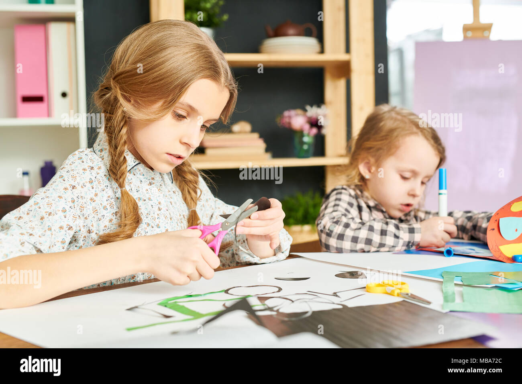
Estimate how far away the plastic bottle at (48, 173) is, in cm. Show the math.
Opposite edges: (45, 161), (46, 185)
Physical size: about 10.1 cm
Size in pixels = sqrt((46 - 45)^2 + (185 - 161)^2) = 24 px
Focal length: about 460 px
Depth = focal length * physical size / size in pixels = 460 * 10.1 / 24 = 193.6 cm
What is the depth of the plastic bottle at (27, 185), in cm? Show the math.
Opposite edges: (27, 170), (24, 195)
Physical size: about 10.6 cm
Size in pixels = sqrt((27 - 24)^2 + (195 - 170)^2) = 25 px
Depth = focal length * physical size / size in pixels = 460 * 10.6 / 25 = 195.0 cm
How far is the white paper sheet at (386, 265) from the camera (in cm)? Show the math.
Opposite edges: (295, 253), (473, 261)
Physical size: about 36.2 cm
Size in pixels = sqrt((473 - 295)^2 + (261 - 253)^2) = 178 px
Depth = focal length * physical size / size in pixels = 460 * 36.2 / 178 = 93.6 cm
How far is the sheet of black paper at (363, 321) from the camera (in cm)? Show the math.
Opposite edges: (260, 324), (475, 324)
Physical size: about 24.2 cm
Size in pixels = 475 - 260 = 215 px
Depth = focal length * physical size / size in pixels = 460 * 24.2 / 215 = 51.8 cm
